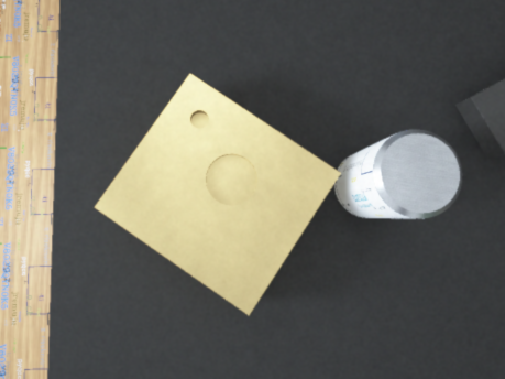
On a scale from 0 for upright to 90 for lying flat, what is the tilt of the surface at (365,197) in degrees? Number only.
0
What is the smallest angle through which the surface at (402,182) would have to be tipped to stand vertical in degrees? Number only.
90
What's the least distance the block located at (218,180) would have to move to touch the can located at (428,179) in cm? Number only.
1.1
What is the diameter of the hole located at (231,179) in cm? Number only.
4.3
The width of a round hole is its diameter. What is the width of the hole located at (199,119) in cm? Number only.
1.6
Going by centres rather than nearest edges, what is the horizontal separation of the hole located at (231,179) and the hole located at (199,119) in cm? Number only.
5.9
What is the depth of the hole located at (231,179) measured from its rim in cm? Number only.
0.5
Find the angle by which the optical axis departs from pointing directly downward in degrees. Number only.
5
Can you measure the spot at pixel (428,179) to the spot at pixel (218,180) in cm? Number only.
16.4
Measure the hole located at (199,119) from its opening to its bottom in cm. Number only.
0.9
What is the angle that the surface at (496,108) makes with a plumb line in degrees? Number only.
90
